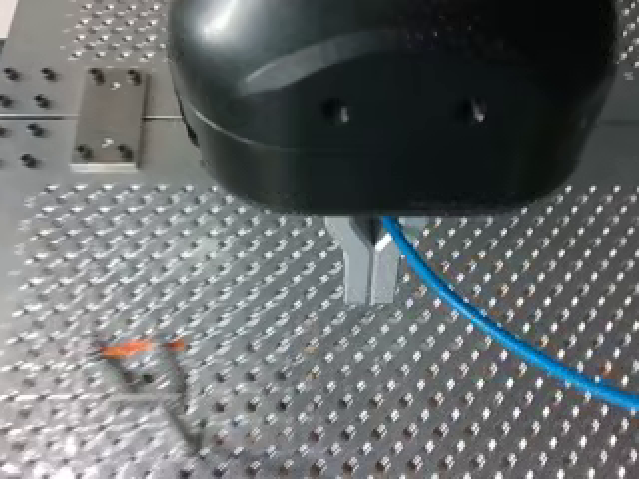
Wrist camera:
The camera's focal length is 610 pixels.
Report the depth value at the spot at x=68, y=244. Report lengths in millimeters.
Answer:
Roughly 437 mm
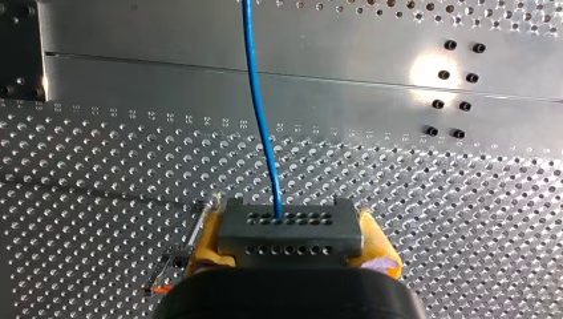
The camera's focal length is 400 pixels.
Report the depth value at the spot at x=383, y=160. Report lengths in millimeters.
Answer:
Roughly 453 mm
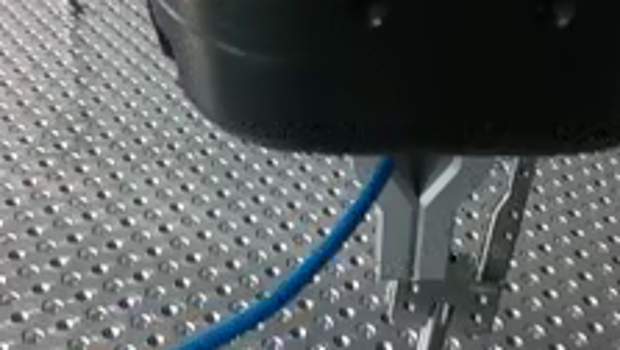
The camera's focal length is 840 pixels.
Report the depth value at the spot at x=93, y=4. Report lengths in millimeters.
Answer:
Roughly 676 mm
